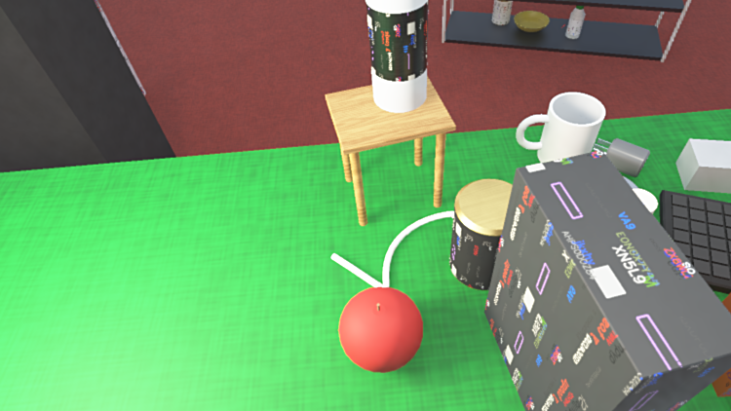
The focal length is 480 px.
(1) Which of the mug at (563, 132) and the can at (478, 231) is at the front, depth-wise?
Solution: can
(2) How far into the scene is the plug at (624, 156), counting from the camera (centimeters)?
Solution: 60.8
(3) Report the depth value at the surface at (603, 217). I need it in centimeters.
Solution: 31.3
